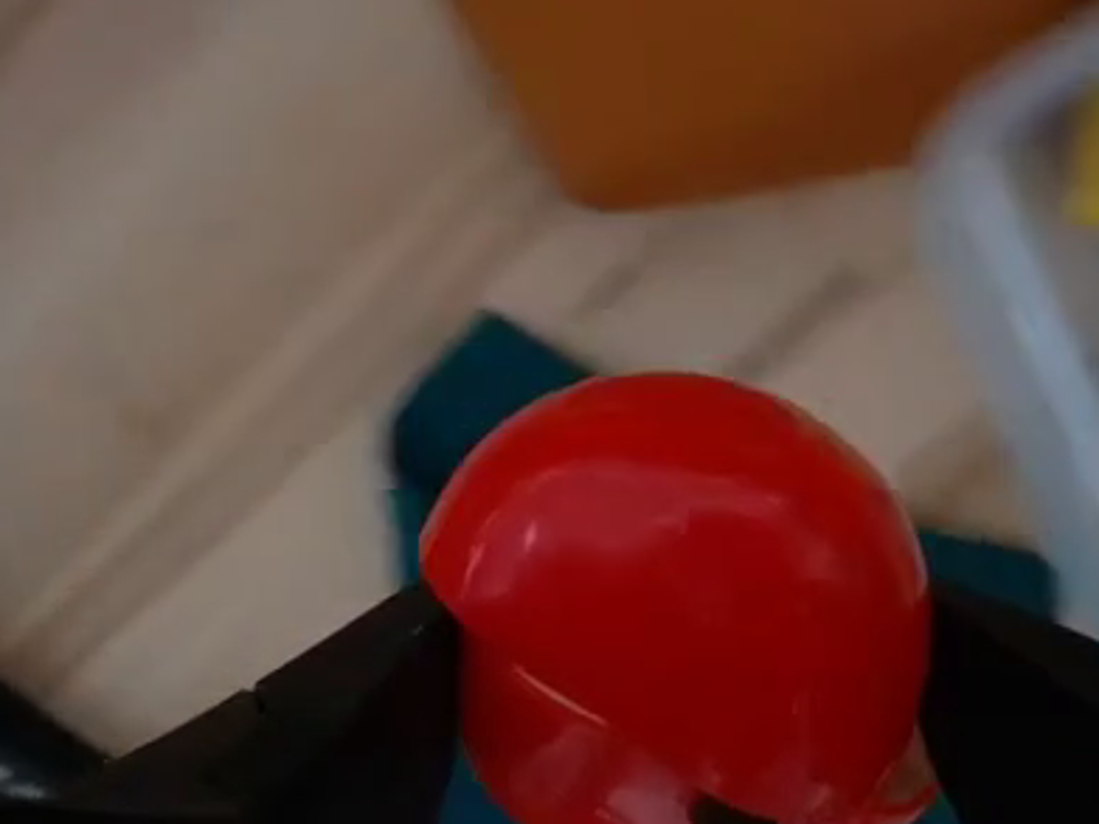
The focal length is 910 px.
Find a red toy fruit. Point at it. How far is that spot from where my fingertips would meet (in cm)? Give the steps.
Where the fingertips would meet: pixel (689, 624), depth ≈ 11.0 cm
Red toy fruit: pixel (675, 563), depth ≈ 8.3 cm
Ahead = object depth - fingertip depth = 8.3 - 11.0 = -2.7 cm
Right of the fingertips ≈ -0.4 cm
Down from the fingertips ≈ -1.0 cm
Straight-line distance = √(ahead² + right² + down²) = √((-2.7)² + (-0.4)² + (-1.0)²) = 2.9 cm
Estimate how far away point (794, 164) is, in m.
0.207
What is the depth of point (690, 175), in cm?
20.0
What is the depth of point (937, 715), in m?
0.097
